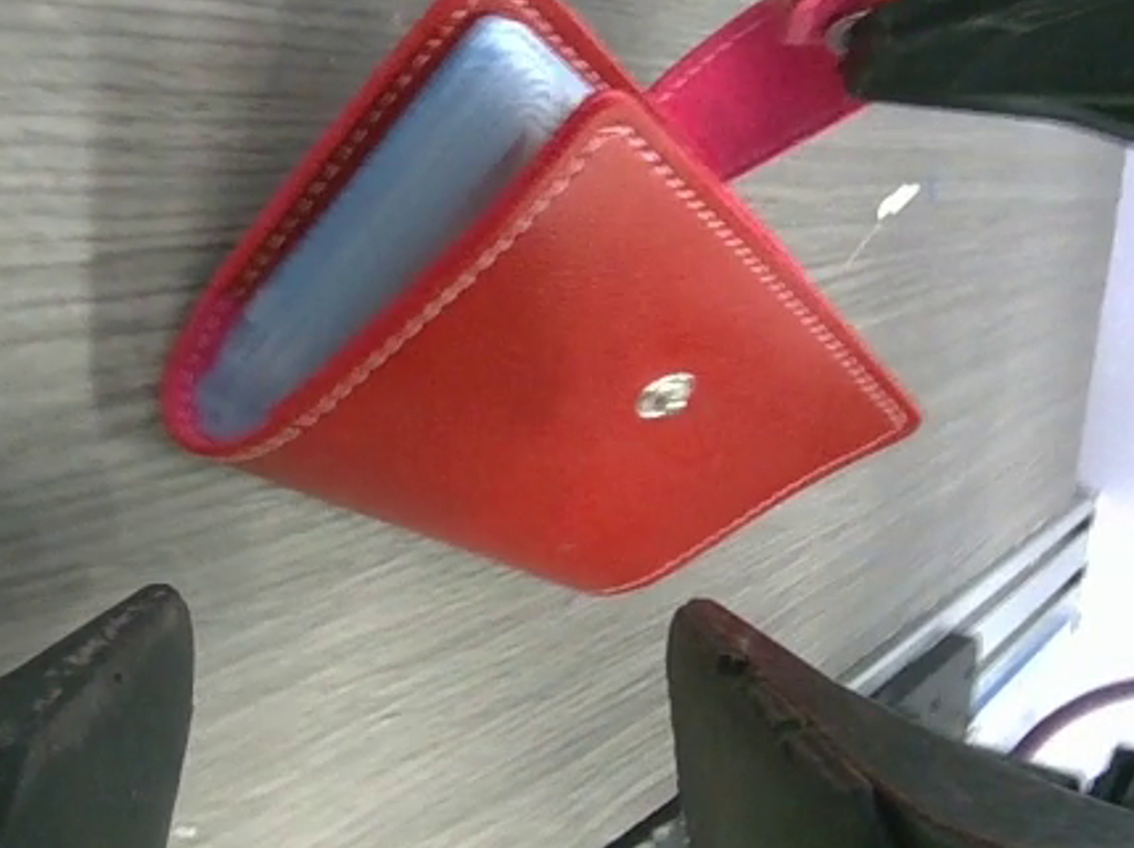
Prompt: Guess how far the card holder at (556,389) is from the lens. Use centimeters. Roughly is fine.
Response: 16

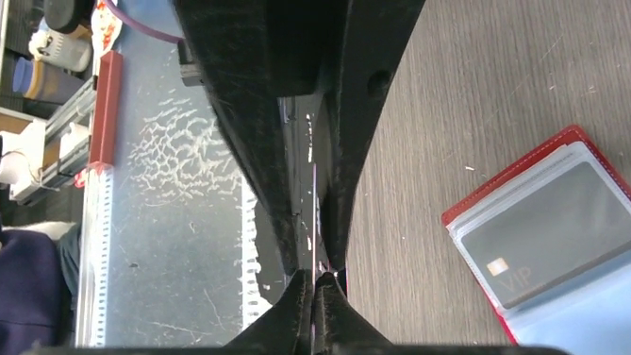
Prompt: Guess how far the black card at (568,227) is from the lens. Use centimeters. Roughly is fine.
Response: 23

